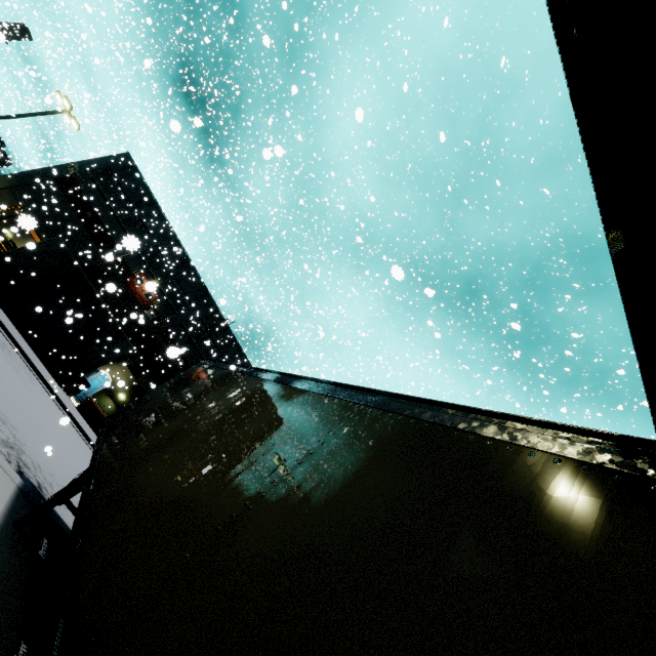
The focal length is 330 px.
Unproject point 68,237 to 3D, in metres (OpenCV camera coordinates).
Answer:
(-23.12, -8.07, 29.19)

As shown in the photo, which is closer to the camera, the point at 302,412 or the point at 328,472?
the point at 328,472

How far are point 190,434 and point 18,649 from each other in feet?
8.14

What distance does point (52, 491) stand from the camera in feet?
27.5

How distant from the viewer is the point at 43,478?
8.39 metres

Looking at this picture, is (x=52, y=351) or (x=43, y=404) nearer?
(x=43, y=404)

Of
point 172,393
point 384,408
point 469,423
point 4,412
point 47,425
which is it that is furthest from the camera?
point 47,425

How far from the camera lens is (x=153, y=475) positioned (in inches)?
145

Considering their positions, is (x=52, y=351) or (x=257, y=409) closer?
(x=257, y=409)

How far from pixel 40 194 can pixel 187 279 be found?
13426 millimetres

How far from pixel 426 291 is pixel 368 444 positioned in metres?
3.39

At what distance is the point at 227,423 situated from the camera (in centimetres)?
410

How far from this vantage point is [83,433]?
18.8 metres

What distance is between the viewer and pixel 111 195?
31516 mm

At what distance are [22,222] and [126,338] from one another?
2421cm

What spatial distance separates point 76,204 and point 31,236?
181 inches

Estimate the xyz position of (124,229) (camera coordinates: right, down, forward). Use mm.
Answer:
(-19753, -9603, 31844)

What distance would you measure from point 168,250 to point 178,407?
32.8 metres

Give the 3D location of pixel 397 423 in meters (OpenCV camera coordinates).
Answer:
(0.53, 0.73, 2.50)

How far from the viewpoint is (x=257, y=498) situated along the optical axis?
2.44 metres

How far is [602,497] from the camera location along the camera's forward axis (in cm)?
138

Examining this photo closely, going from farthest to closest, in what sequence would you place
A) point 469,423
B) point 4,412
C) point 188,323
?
1. point 188,323
2. point 4,412
3. point 469,423

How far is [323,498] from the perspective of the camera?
2129mm
